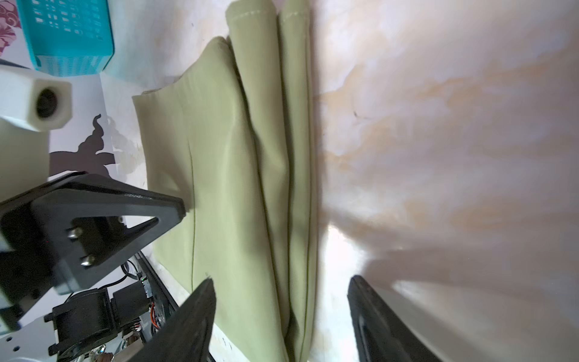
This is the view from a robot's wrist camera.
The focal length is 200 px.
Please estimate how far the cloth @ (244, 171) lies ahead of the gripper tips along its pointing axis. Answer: roughly 4.1 cm
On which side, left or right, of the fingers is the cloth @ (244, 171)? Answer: left
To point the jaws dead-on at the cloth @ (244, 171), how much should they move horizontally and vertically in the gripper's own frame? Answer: left 2.3 cm, then up 3.9 cm
